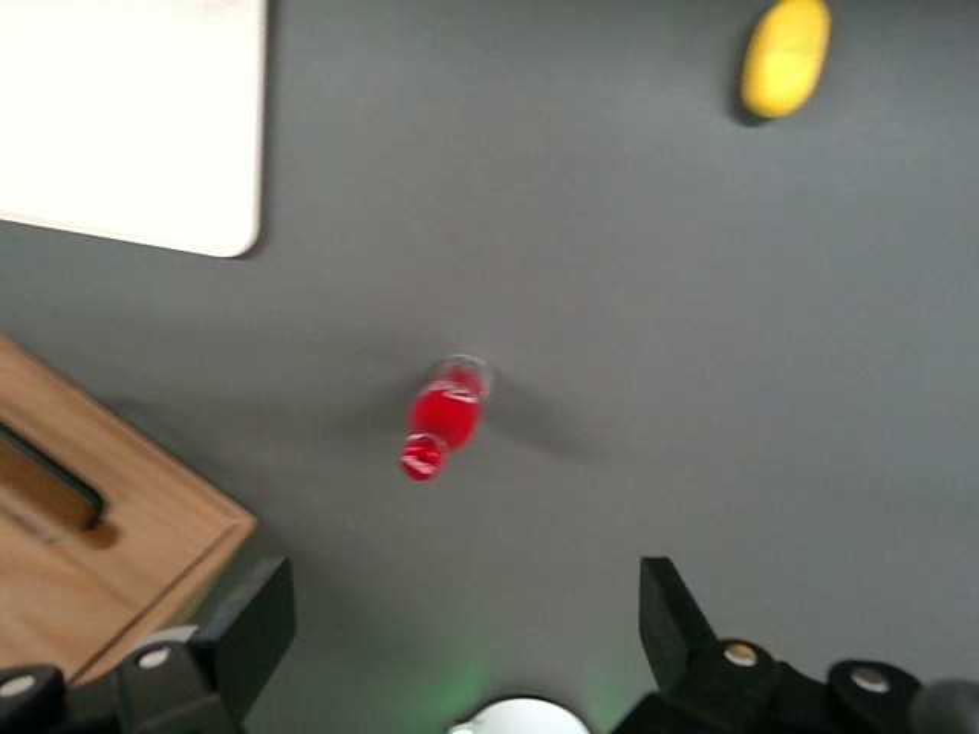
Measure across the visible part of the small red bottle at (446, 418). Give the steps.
Real size ~ 5.2 cm
Edge pixels: (416, 398), (471, 435)
Size in pixels = sqrt((471 - 416)**2 + (435 - 398)**2) = 66 px
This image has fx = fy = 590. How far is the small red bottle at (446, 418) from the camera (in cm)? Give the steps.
Distance = focal length * real size / size in pixels = 590 * 5.2 / 66 = 46.5 cm
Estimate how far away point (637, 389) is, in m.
0.570
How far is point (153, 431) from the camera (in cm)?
63.1
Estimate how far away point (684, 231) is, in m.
0.524
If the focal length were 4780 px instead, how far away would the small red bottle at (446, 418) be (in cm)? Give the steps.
Distance = focal length * real size / size in pixels = 4780 * 5.2 / 66 = 376.6 cm
